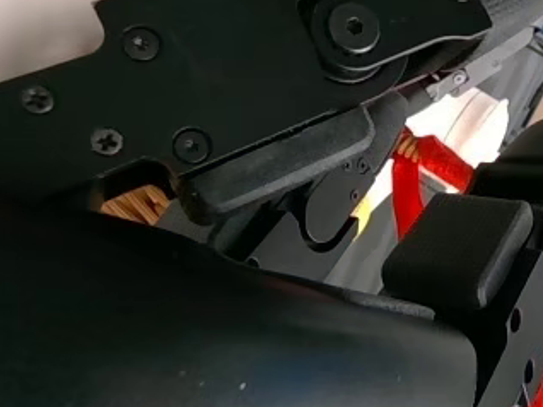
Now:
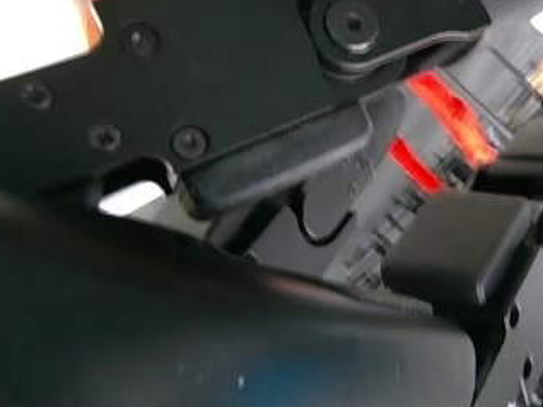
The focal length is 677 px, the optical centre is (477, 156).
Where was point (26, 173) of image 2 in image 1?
on the gripper
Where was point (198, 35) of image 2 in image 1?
on the gripper
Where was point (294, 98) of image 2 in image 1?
on the gripper
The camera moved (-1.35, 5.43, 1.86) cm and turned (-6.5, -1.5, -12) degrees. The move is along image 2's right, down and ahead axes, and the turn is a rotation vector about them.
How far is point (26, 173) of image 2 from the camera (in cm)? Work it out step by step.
Same point in image 1: it moves with the camera, so can't triangulate
Depth ≈ 6.8 cm
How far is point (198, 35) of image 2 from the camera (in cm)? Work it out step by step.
Same point in image 1: it moves with the camera, so can't triangulate
Depth ≈ 7.6 cm
